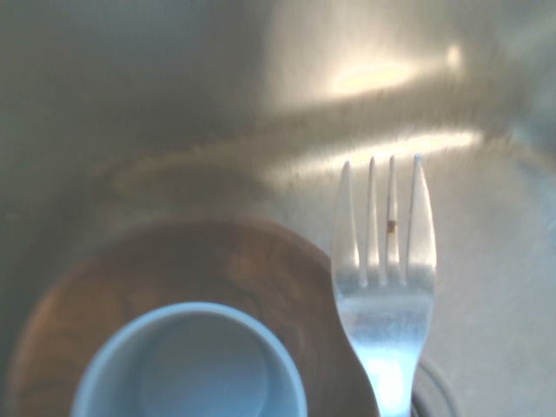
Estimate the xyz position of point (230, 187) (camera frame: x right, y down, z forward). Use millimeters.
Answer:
(-30, -10, 323)

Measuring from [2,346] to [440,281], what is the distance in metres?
0.260

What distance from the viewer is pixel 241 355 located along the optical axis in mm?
300

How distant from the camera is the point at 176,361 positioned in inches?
11.79

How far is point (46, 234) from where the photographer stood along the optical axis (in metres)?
0.317

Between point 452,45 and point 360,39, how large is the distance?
5.7cm

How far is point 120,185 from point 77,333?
0.290 feet

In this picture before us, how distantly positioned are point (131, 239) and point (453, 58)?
8.88 inches

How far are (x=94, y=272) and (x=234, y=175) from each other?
98 millimetres

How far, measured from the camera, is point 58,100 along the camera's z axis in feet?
1.075

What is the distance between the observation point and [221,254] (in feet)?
0.993

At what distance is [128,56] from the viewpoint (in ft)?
1.088

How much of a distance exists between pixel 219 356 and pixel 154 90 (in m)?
0.166

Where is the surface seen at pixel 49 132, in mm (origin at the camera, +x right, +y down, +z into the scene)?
(-140, -44, 325)

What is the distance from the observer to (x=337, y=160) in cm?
32.6

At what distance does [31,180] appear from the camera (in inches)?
12.64

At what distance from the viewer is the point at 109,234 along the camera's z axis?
31.8 centimetres

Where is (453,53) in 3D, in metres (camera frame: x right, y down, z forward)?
(0.109, -0.095, 0.334)
